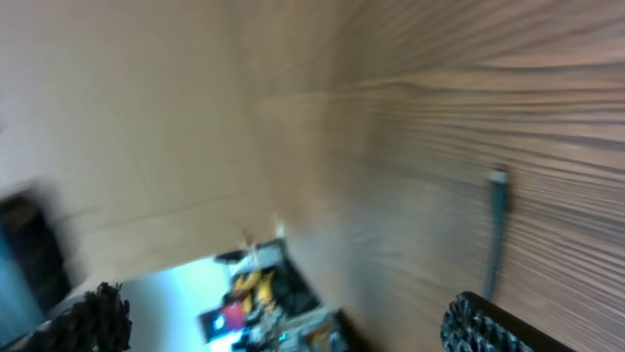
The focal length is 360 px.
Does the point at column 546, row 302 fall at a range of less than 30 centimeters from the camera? Yes.
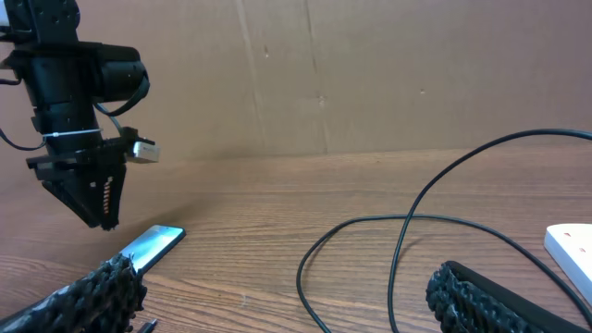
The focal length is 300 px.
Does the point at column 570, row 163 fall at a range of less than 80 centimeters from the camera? Yes.
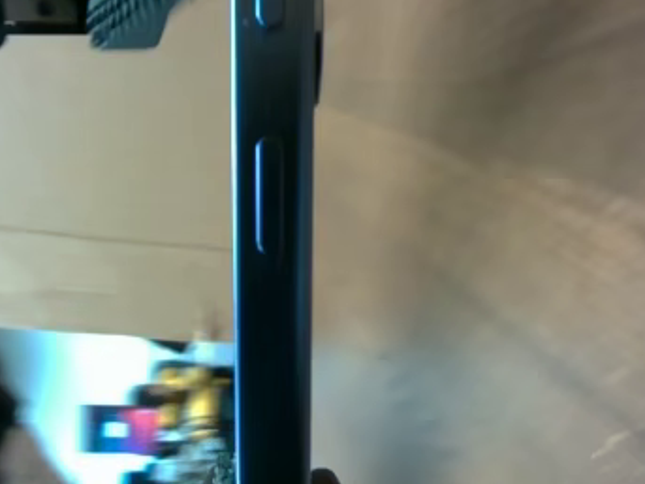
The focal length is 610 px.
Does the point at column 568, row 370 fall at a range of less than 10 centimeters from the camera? No.
